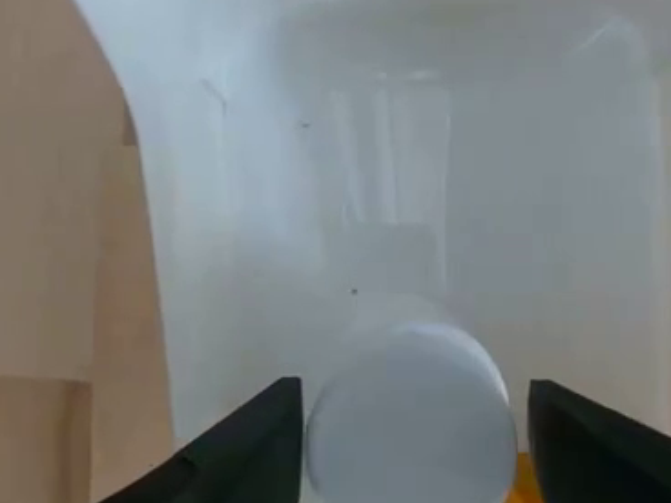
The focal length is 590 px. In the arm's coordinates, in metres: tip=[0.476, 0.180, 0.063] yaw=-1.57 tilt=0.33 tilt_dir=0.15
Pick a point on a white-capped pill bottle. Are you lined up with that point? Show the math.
White-capped pill bottle: at (411, 438)
Going straight down, the gripper lands at: (423, 400)
Gap right in the image ≈ -0.003 m
Gap up in the image ≈ -0.002 m
Image right, in the arm's axes = (cos(yaw), sin(yaw)) = (cos(-1.57), sin(-1.57)) = (0.001, -1.000)
Image up, in the arm's axes = (-sin(yaw), cos(yaw)) = (1.000, 0.001)
Move = gap right × image right + gap up × image up = -0.003 × (0.001, -1.000) + (-0.002) × (1.000, 0.001) = (-0.002, 0.003) m
Target = tip + move = (0.476, 0.180) + (-0.002, 0.003) = (0.474, 0.183) m
Distance to move = √((-0.002)² + 0.003²) = 0.004 m
Lined up (within 0.02 m)? 0.004 < 0.02, so yes
